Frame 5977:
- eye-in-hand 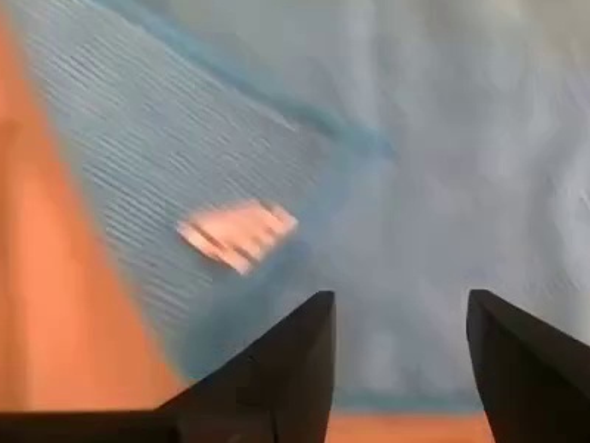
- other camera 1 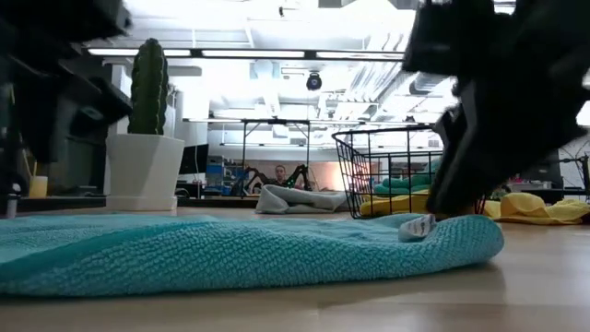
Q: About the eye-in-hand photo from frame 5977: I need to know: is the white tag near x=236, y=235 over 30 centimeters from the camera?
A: nope
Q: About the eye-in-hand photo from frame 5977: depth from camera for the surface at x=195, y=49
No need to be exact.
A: 16 centimeters
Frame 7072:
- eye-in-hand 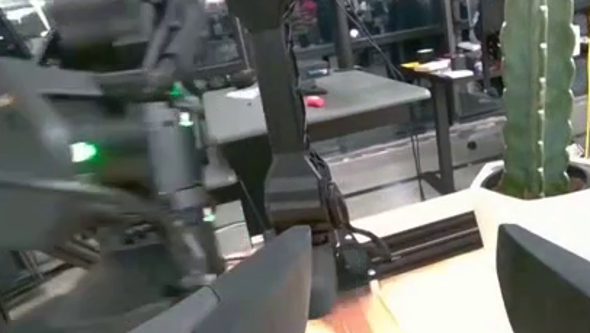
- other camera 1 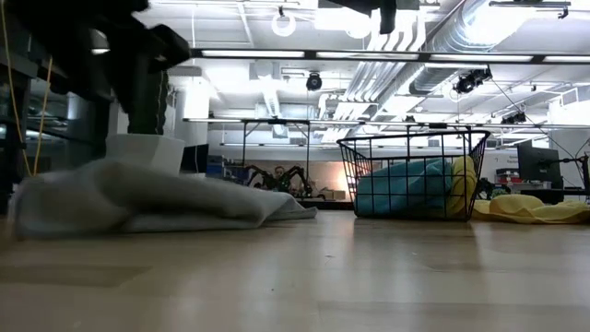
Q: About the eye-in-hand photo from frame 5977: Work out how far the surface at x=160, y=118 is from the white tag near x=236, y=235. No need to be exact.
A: 4 centimeters
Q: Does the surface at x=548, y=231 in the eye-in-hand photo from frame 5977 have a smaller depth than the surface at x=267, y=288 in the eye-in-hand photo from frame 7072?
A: nope
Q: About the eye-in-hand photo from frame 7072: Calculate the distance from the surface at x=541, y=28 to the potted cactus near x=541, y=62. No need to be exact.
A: 3 centimeters
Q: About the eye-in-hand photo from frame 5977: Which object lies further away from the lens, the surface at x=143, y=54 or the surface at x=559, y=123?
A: the surface at x=143, y=54
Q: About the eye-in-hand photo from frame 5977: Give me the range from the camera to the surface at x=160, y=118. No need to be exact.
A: 15 centimeters
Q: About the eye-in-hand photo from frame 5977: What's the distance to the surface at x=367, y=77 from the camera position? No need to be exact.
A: 15 centimeters
